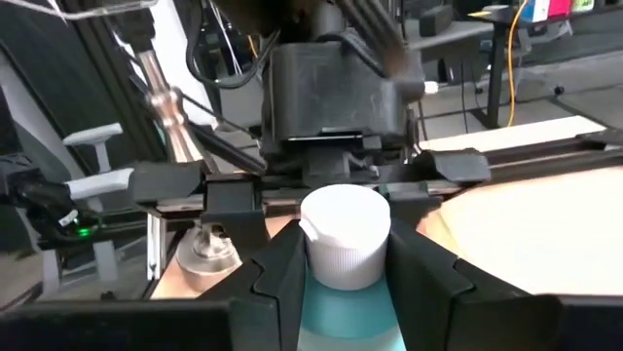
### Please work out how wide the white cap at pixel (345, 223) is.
2 cm.

